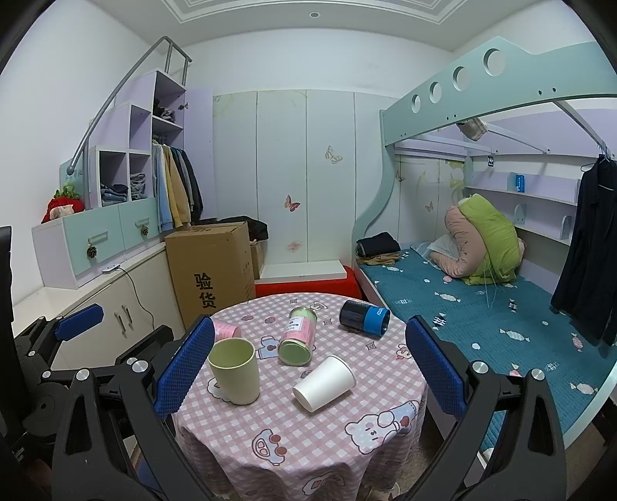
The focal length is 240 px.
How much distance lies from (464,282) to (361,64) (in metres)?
1.962

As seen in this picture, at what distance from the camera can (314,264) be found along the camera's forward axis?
6.423 feet

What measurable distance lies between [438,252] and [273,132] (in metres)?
1.589

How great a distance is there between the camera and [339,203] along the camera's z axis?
6.282 feet

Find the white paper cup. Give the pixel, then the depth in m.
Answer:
[324,382], 0.333 m

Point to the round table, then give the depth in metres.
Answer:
[385,409], 0.317 metres

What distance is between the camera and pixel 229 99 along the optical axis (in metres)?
1.609

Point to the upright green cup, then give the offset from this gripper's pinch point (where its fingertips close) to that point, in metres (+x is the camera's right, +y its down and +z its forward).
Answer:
(233, 370), offset (-0.109, 0.138, 0.176)

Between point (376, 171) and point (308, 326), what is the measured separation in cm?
169.4

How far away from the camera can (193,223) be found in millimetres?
1669

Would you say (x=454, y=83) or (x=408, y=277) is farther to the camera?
(x=408, y=277)

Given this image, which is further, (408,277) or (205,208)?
(205,208)

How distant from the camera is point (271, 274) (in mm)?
1779

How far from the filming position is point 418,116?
113.9 cm

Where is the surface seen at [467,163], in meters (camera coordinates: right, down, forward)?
(1.537, -0.840, 1.806)

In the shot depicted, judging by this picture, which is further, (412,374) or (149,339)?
(412,374)

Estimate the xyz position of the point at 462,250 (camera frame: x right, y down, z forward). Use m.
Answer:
(1.040, -0.003, 1.362)

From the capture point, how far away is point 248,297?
4.534ft

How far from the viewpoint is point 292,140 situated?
175.0cm

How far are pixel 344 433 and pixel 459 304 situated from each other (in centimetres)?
113.7
